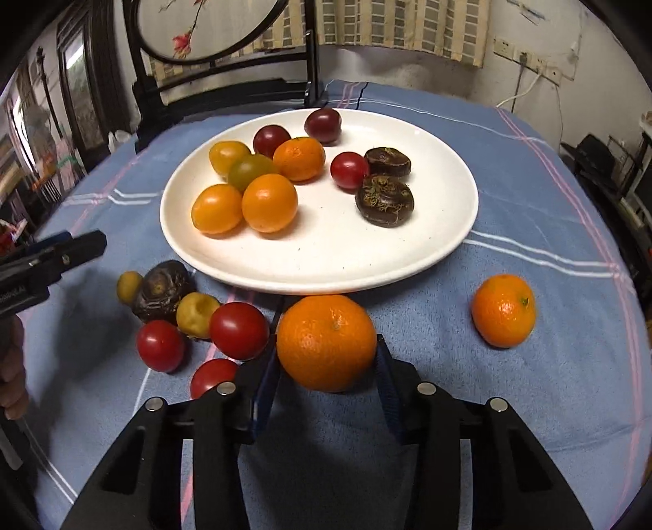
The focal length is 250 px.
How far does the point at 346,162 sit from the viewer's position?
179 mm

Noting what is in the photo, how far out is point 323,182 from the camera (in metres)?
0.20

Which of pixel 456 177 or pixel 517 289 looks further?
pixel 456 177

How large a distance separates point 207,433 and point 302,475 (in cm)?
6.6

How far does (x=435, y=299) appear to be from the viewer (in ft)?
0.46

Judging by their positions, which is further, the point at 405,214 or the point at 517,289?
the point at 405,214

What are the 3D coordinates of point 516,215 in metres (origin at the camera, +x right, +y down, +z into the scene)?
(0.182, -0.059, 0.188)

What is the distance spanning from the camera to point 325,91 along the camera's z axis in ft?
1.22

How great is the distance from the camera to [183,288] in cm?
13.6

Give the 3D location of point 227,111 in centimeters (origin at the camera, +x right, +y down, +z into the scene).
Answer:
(-18.8, -31.0, 37.0)

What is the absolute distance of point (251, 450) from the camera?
0.320 feet

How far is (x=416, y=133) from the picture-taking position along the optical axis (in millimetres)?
220

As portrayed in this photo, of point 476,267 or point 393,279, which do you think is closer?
point 393,279

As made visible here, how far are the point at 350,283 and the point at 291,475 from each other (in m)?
0.10

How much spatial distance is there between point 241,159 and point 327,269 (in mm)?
109

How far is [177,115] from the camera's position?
345 millimetres

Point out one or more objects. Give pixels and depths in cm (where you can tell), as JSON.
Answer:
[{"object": "large tangerine", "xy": [326, 342], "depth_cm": 9.5}, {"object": "yellow fruit", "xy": [195, 314], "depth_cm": 12.0}, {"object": "white plate", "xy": [440, 228]}, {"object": "dark chestnut", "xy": [162, 289], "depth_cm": 13.1}]

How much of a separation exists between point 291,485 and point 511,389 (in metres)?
0.13
